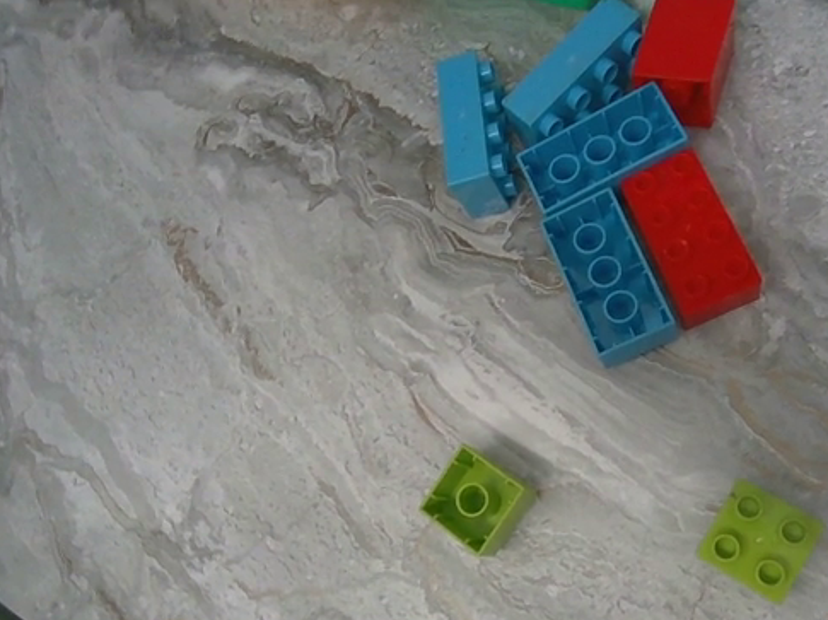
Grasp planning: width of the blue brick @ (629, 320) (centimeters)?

Maybe 3.2 cm.

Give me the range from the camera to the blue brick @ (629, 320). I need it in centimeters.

Roughly 25.6 cm from the viewpoint.

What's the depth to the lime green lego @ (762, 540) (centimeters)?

Maybe 22.7 cm.

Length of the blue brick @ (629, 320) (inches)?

Approximately 2.6 in.

